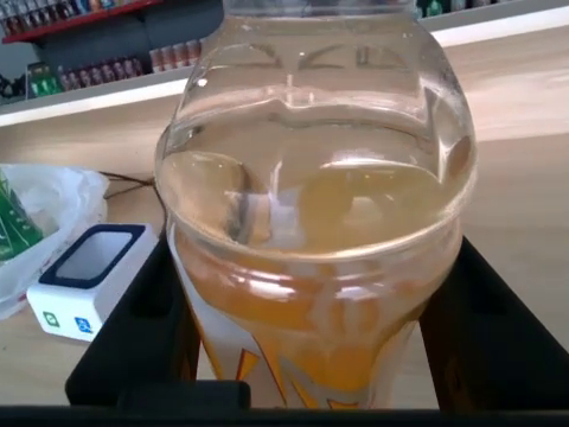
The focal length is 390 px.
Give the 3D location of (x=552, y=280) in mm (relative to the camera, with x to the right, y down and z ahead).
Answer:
(227, 57, 330)

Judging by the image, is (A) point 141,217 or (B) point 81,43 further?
(B) point 81,43

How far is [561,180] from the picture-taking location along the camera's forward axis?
446 millimetres

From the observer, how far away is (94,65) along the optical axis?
7.016 feet

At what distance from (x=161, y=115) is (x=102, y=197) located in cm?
21.8

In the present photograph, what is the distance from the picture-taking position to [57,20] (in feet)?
6.596

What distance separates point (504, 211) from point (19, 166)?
686 mm

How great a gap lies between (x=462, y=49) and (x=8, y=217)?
2.154 feet

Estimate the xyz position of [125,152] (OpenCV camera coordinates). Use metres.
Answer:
(-0.322, -0.123, 0.781)

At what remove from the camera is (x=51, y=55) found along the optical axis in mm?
2291

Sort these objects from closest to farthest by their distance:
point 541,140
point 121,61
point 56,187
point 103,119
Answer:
point 541,140
point 56,187
point 103,119
point 121,61

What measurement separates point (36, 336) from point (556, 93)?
0.699 meters

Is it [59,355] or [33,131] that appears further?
[33,131]

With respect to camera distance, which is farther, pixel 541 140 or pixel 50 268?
pixel 541 140

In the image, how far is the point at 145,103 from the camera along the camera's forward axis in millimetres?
705

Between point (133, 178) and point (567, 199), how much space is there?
2.261ft

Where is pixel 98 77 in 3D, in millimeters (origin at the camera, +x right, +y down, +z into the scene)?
(-1022, -749, 2122)

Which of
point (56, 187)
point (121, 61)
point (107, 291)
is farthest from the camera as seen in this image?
point (121, 61)

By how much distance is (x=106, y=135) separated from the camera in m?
0.772

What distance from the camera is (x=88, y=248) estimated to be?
0.414 meters

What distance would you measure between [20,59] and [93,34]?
456mm

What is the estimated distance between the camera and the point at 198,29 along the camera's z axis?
2078mm

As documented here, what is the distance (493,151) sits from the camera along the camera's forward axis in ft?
1.759
